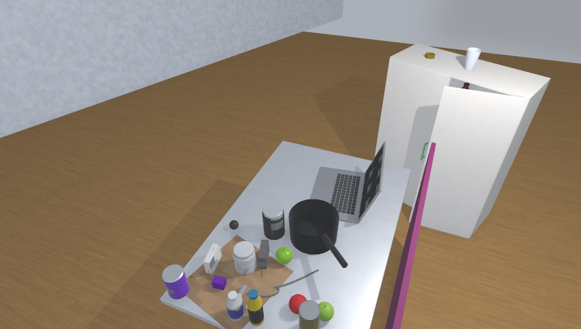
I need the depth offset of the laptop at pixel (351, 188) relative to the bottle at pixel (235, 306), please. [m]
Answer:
0.54 m
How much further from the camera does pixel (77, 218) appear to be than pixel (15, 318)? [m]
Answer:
0.57 m
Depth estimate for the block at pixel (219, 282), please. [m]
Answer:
1.28 m
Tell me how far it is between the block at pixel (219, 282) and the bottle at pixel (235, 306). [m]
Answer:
0.15 m
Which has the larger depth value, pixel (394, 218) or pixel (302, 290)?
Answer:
pixel (394, 218)
